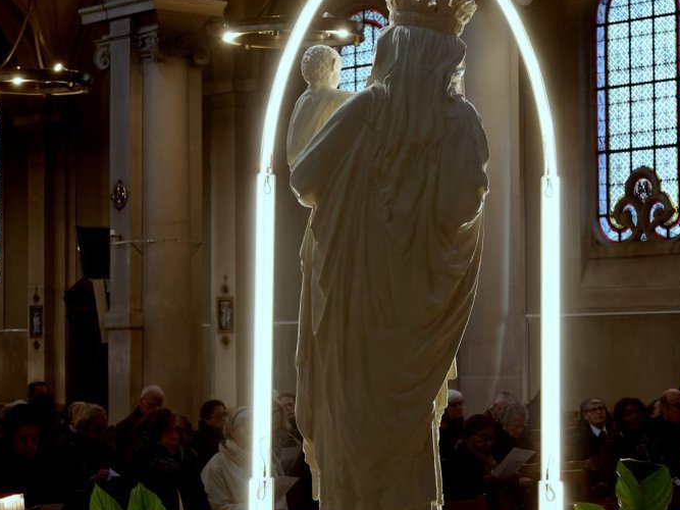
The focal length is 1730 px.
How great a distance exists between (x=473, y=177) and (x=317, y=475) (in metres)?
1.23

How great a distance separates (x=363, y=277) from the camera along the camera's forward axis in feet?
20.6

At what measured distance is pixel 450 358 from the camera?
20.7 feet

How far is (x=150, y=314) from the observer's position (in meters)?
18.1

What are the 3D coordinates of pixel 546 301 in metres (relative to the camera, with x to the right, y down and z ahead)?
(0.77, 0.17, 6.50)

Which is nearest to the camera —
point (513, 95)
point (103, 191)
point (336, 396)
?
point (336, 396)

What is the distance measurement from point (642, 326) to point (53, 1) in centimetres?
1114

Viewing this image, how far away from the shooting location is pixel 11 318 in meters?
28.0

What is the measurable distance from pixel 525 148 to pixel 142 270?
18.1 ft

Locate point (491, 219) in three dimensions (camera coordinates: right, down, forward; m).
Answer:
(1.26, -0.29, 14.37)

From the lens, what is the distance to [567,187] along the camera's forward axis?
67.9 feet

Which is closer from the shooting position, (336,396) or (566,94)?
(336,396)

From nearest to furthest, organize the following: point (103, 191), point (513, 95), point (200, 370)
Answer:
point (513, 95), point (200, 370), point (103, 191)

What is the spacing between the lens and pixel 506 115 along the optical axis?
14466 mm

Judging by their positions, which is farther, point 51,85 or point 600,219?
point 600,219

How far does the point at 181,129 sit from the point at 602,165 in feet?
17.2

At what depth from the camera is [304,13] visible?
662 centimetres

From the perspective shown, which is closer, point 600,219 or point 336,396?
point 336,396

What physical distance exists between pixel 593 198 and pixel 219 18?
5.33 m

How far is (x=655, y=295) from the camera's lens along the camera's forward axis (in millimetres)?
19897

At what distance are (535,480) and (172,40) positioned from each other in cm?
839

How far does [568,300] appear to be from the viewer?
812 inches

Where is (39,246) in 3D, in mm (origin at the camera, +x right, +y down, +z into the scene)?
(-4755, -137, 27378)
